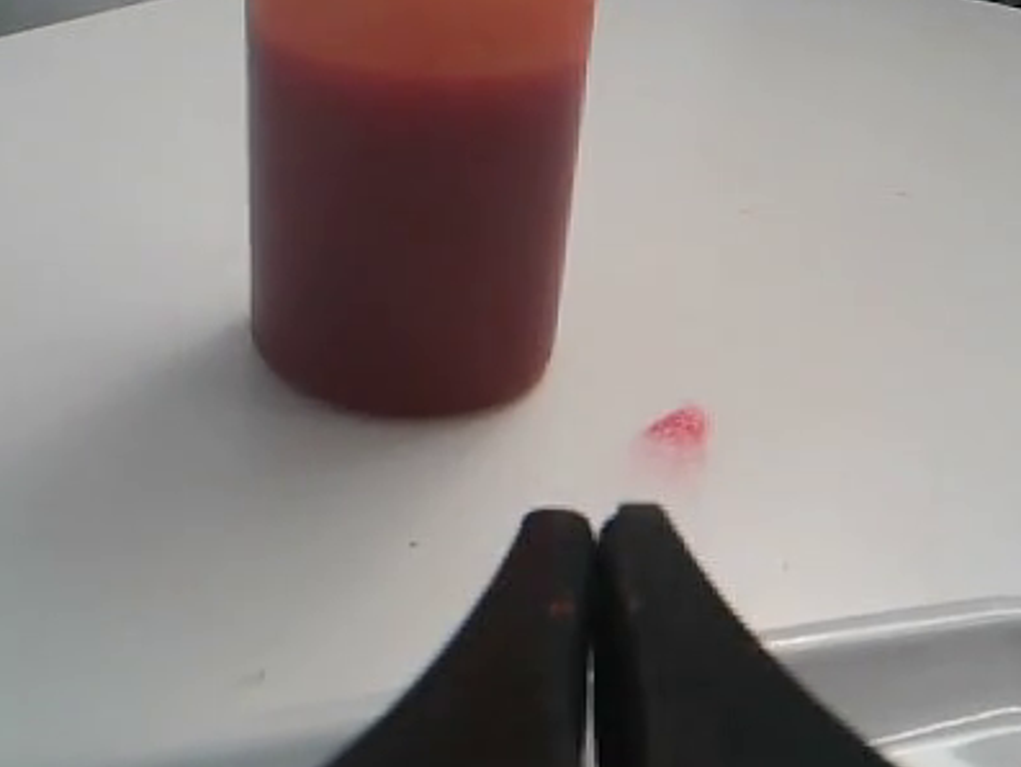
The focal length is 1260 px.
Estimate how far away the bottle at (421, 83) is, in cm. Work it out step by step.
Real size ≈ 6.4 cm
Edges: (250, 83), (585, 83)
Apparent size = 585 - 250 = 335 px
Depth = focal length × real size / apparent size = 1260 × 6.4 / 335 = 24.1 cm
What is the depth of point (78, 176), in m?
0.352
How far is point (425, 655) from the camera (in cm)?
21.1
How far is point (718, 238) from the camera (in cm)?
36.7
